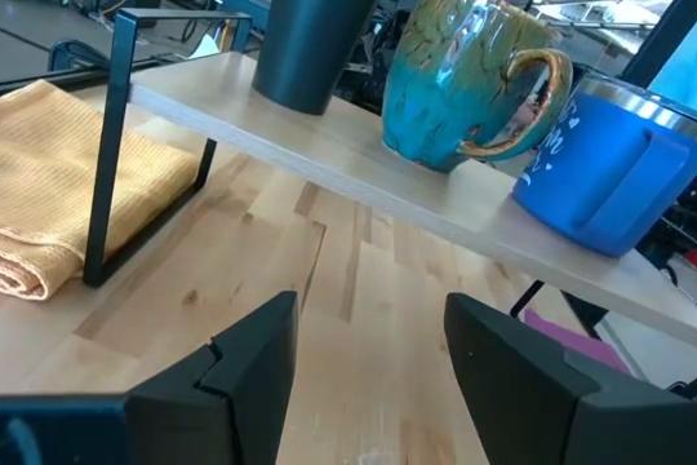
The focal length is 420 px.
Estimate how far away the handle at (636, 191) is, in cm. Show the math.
Real size ≈ 7.3 cm
Edge pixels: (609, 233), (670, 140)
Apparent size = sqrt((670 - 609)^2 + (233 - 140)^2) = 111 px
Distance = focal length * real size / apparent size = 420 * 7.3 / 111 = 27.6 cm
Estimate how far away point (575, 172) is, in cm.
30.2
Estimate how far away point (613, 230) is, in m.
0.309
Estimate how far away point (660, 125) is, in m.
0.268
